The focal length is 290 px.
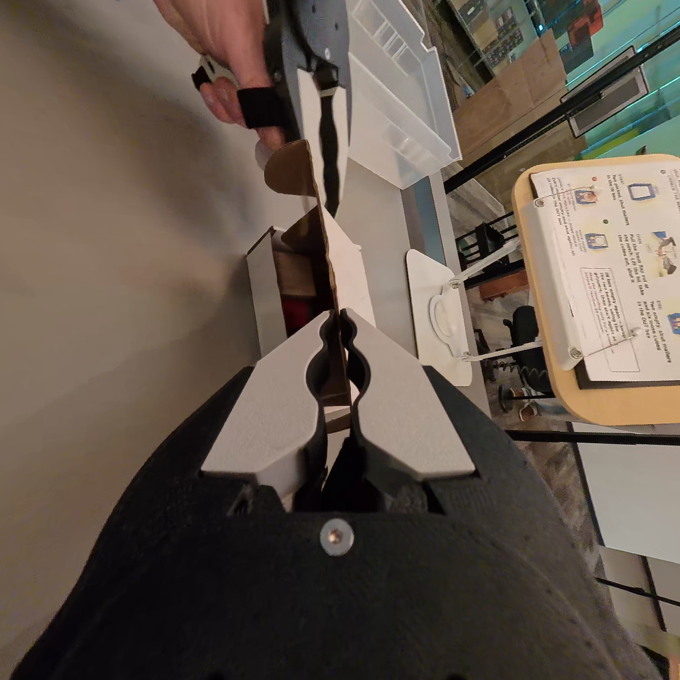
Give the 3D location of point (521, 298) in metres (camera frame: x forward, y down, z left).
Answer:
(3.583, -0.523, -2.284)

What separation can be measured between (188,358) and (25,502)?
0.361ft

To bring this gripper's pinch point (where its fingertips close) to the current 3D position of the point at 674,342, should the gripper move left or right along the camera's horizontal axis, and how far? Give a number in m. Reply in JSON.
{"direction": "right", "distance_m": 0.374}

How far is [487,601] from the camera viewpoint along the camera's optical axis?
0.139 ft

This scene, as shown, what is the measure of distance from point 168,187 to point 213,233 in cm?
4.6

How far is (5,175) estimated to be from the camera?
0.17m

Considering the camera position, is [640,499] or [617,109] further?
[640,499]

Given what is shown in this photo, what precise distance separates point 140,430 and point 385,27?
0.61 m

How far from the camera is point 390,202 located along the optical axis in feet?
1.53

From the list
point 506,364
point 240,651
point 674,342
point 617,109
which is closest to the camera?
point 240,651

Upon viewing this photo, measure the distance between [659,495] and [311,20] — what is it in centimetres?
489.8

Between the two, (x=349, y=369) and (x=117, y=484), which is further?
(x=117, y=484)

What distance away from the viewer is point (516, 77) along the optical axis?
260.6cm

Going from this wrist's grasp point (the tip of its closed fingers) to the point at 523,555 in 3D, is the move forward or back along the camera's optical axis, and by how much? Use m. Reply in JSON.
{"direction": "back", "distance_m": 0.102}

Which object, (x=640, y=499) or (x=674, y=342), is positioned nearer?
(x=674, y=342)

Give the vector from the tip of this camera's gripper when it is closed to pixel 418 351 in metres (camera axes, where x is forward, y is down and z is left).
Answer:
(0.269, 0.031, -0.116)

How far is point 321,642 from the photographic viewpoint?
0.127ft

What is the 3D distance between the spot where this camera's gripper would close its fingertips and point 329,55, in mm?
193

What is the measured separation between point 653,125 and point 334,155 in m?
5.40

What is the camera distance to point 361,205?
0.41 metres

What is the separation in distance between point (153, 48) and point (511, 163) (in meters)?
3.98

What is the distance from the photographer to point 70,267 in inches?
7.20

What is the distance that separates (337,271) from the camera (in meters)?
0.16

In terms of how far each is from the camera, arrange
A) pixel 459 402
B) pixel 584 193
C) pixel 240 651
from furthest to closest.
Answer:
1. pixel 584 193
2. pixel 459 402
3. pixel 240 651

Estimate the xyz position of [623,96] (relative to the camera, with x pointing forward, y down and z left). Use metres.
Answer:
(1.531, -1.309, -1.523)

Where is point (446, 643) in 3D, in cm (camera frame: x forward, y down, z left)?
(3.9, 4.1, -1.4)

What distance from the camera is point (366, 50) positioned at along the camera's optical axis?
44.7 centimetres
